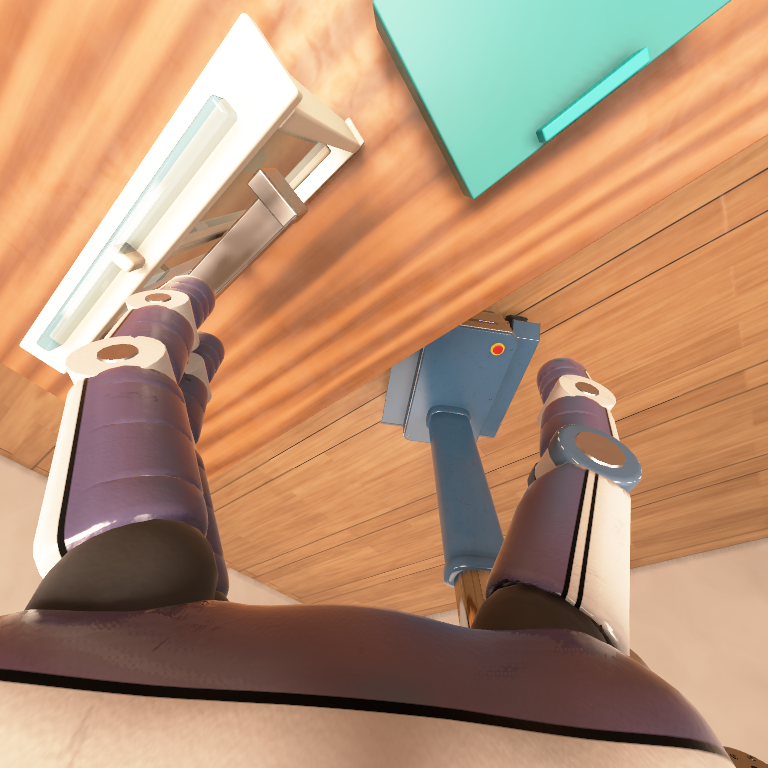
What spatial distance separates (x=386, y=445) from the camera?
5.754ft

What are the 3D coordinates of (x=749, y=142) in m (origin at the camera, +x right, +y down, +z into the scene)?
(0.409, -0.271, 0.344)

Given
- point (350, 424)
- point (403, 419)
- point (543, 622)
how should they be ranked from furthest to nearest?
point (350, 424) → point (403, 419) → point (543, 622)

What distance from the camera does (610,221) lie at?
1.293 ft

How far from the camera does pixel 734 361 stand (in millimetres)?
1360

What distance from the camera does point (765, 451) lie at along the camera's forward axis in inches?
65.34

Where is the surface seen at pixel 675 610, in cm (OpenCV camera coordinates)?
(203.6, 158.2, 214.8)

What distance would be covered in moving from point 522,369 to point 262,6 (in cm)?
115.6

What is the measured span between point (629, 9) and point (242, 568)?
3.45 m

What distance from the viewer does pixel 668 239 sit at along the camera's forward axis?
3.595 feet

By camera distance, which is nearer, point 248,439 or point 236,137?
point 236,137

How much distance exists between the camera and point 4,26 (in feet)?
1.04

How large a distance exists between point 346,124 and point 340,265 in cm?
15.6

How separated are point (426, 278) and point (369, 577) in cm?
293.8

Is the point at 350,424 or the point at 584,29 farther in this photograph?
the point at 350,424

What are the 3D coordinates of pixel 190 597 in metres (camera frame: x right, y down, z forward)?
(-0.024, 0.026, 0.038)

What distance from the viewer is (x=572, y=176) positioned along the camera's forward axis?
1.210 feet

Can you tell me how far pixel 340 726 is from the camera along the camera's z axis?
23 millimetres

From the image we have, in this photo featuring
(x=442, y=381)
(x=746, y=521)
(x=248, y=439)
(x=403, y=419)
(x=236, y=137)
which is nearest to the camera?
(x=236, y=137)

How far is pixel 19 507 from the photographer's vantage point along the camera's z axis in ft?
6.25

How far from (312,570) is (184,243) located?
120.58 inches

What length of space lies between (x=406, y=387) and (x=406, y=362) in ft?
0.39

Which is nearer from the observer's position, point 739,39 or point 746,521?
point 739,39
